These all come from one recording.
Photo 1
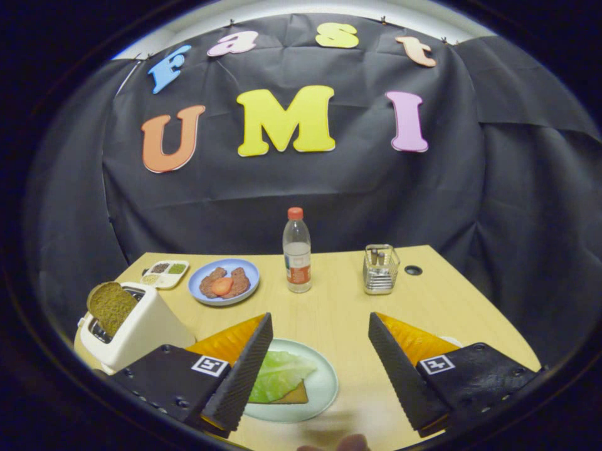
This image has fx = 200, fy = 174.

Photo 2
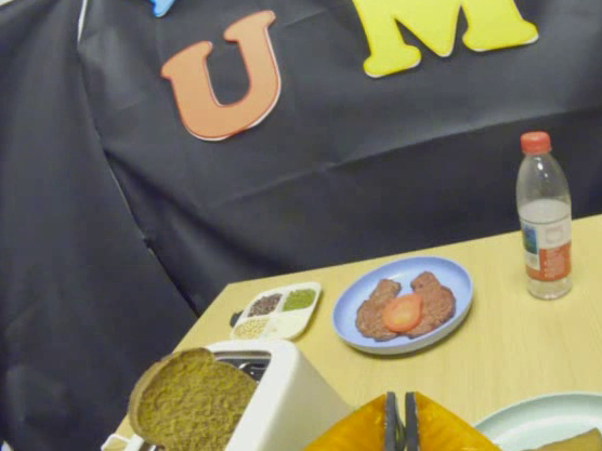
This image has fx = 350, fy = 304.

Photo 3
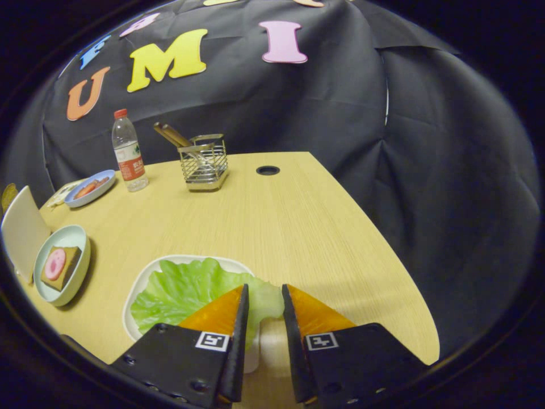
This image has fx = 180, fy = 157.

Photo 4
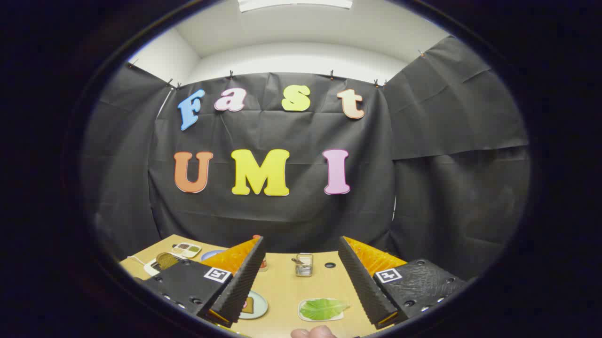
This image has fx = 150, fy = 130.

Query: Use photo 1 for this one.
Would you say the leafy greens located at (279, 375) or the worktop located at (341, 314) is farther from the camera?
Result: The worktop
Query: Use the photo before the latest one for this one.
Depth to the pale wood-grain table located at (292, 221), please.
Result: 283 mm
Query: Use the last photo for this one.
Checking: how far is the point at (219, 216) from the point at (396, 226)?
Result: 1160 mm
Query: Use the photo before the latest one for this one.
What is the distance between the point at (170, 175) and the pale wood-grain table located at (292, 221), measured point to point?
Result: 418 mm
